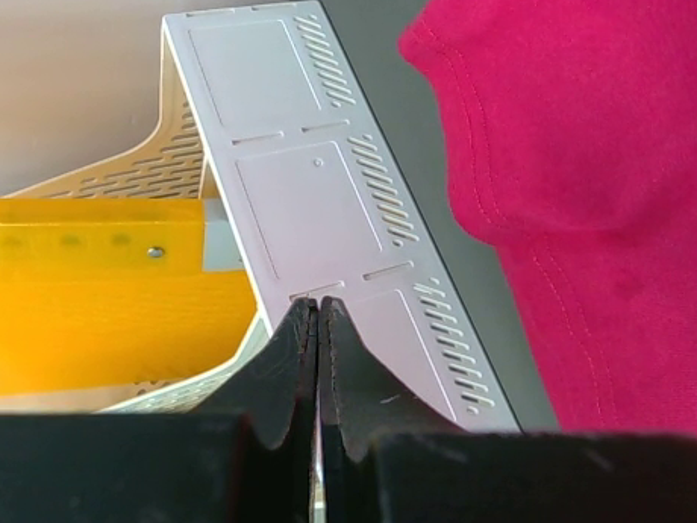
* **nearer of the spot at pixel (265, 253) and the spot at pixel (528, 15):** the spot at pixel (528, 15)
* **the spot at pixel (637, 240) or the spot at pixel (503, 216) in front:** the spot at pixel (637, 240)
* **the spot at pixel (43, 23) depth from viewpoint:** 12.1 in
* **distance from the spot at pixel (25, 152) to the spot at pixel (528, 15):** 13.6 in
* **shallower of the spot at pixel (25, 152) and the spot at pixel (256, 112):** the spot at pixel (256, 112)
